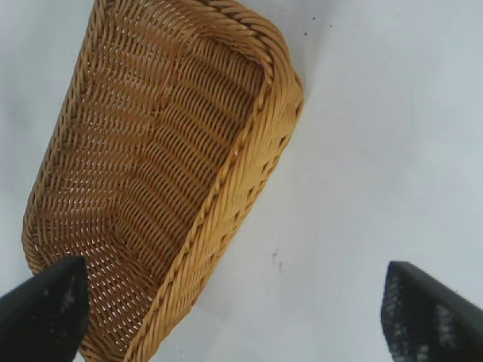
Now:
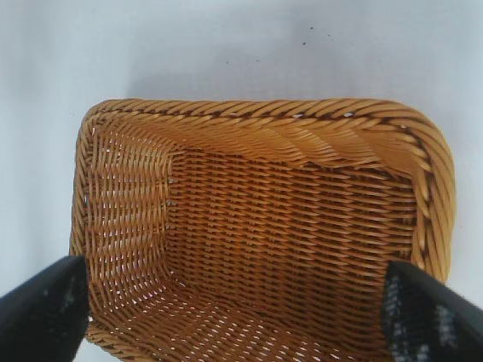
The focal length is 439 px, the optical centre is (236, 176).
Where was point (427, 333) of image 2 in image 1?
on the gripper
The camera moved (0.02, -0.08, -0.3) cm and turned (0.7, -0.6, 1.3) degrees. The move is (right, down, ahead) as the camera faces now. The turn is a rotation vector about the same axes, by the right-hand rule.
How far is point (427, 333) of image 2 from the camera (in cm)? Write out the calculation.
In image 1: it moves with the camera, so can't triangulate
Depth ≈ 10.0 cm
